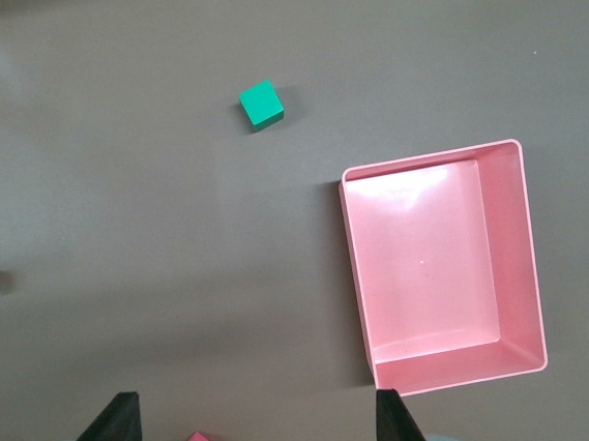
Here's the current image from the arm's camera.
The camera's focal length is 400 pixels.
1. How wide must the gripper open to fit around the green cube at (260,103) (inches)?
1.9 in.
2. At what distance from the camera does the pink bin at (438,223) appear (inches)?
24.6 in.
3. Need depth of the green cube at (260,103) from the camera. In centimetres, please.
56.3 cm.
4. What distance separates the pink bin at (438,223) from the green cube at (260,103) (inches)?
12.8 in.
